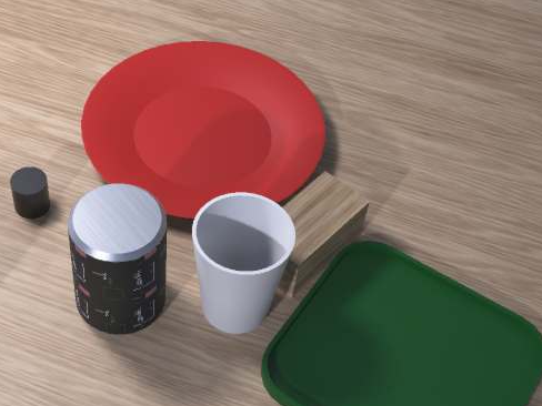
camera depth of the block near x=321, y=229	82.1cm
how much farther pixel x=484, y=103 is than the cylinder near x=30, y=192	16.8cm
measured depth of the plate near x=202, y=125	94.1cm
the can near x=118, y=257 depth (from camera)	70.9cm
farther one between pixel x=490, y=338 and pixel x=227, y=95	pixel x=227, y=95
straight-line distance pixel x=140, y=274 to the block near x=321, y=229	16.8cm
camera-to-pixel x=262, y=322 distance	81.4cm
pixel x=227, y=145 distance to camera	92.8cm
